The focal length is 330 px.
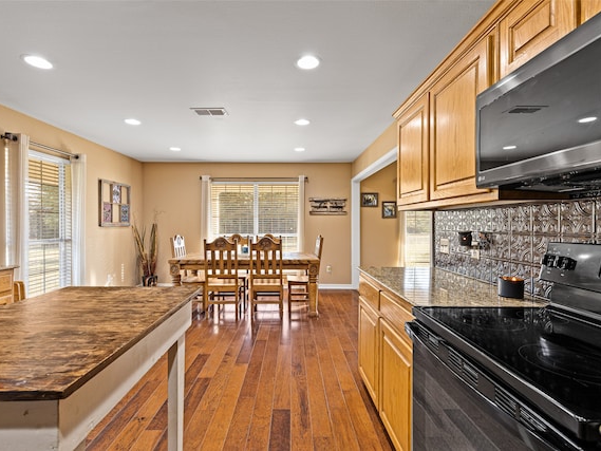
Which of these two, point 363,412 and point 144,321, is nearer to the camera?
point 144,321

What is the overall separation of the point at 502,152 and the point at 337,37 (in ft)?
4.44

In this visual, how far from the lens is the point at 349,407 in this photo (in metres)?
2.29

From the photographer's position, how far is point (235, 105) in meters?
3.26

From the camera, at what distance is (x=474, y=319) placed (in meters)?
1.27

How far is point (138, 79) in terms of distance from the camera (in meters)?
2.66

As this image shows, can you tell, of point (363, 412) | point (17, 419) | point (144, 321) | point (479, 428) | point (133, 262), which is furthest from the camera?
point (133, 262)

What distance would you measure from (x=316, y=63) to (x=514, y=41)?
1.41m

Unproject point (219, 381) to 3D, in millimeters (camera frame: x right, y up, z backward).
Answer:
(-643, -1231, -2618)

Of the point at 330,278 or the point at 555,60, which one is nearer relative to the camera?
the point at 555,60

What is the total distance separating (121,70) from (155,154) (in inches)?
129

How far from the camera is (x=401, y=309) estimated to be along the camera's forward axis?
5.31ft

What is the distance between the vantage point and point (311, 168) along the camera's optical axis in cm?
629

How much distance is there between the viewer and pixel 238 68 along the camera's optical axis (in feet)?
8.19

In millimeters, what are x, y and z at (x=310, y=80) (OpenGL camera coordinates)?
(74, 1176, -2724)

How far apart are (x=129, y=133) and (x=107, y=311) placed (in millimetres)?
3722

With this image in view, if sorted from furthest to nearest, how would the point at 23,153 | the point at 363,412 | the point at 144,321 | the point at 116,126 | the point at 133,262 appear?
the point at 133,262 → the point at 116,126 → the point at 23,153 → the point at 363,412 → the point at 144,321

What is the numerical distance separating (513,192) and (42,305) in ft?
6.43

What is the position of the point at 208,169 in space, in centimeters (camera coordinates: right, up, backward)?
(-173, 105, -625)

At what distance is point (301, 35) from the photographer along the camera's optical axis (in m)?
2.08

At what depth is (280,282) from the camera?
423 centimetres

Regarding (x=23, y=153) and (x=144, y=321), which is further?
(x=23, y=153)

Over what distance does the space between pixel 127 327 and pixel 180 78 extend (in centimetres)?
225
